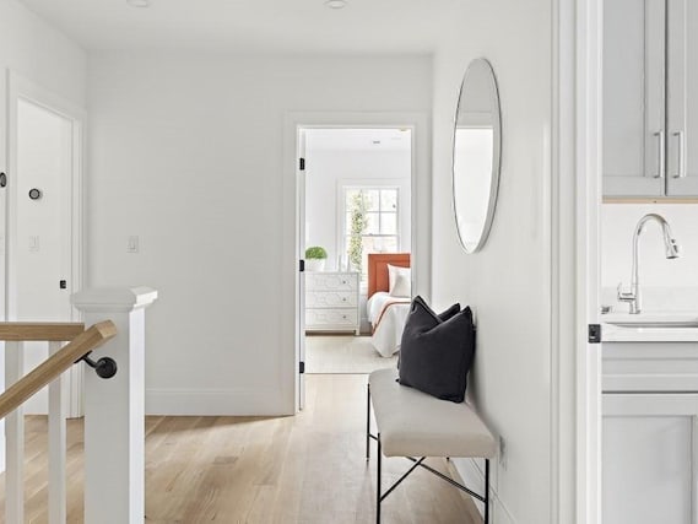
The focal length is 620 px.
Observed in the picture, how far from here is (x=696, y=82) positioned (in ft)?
6.71

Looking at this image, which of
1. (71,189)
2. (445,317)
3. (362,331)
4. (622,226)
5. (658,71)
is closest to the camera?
(658,71)

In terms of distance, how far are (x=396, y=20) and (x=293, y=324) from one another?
2053 mm

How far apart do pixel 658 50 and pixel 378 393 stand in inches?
69.6

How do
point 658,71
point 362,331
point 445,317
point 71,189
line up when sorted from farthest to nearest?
1. point 362,331
2. point 71,189
3. point 445,317
4. point 658,71

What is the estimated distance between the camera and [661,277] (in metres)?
2.66

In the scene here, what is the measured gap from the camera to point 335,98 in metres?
4.23

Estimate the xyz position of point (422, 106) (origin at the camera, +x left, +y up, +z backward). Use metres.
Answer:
(-0.50, 1.07, -4.23)

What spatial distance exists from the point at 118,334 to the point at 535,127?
4.62 feet

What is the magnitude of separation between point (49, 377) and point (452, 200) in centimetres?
246

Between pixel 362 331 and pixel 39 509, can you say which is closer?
pixel 39 509

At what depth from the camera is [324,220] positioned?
8.14m

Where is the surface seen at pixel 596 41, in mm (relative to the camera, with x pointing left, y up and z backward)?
(-719, 640, -1788)

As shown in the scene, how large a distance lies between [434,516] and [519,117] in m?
1.68

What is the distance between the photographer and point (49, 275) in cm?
414

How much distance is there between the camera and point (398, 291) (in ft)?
24.1

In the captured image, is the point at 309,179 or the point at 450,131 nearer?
the point at 450,131

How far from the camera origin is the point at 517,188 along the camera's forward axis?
225cm

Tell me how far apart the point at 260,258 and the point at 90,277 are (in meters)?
1.17

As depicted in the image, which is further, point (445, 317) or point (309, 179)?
point (309, 179)

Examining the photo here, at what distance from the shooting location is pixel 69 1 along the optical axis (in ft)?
11.0

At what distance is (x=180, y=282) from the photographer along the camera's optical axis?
4.24m

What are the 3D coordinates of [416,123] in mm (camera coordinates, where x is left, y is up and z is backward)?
(-462, 948, -4224)
